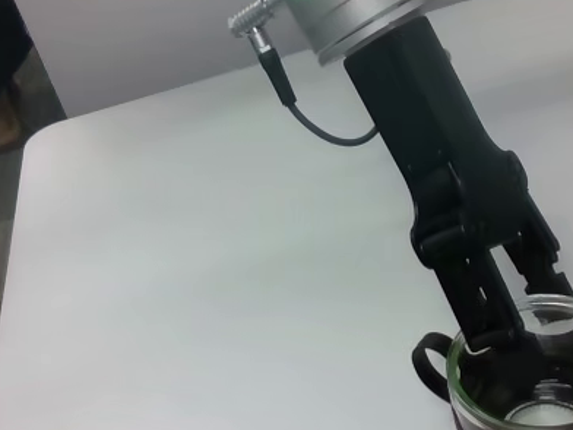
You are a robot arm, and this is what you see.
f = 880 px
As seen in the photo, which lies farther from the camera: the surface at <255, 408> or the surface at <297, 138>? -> the surface at <297, 138>
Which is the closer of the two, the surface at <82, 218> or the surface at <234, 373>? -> the surface at <234, 373>
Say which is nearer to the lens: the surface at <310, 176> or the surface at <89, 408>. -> the surface at <89, 408>
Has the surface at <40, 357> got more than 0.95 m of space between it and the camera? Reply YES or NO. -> NO
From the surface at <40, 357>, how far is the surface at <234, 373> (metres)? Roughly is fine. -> approx. 0.12 m
